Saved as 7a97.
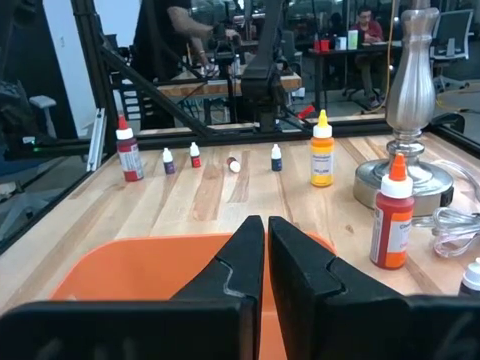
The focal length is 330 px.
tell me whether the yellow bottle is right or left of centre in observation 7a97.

Right

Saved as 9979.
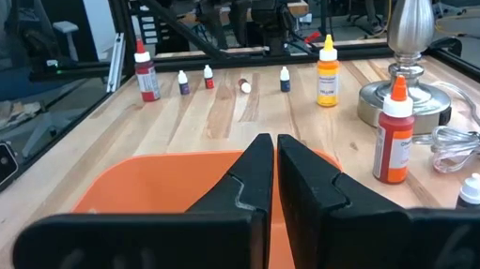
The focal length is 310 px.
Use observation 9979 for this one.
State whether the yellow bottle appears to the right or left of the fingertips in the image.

Right

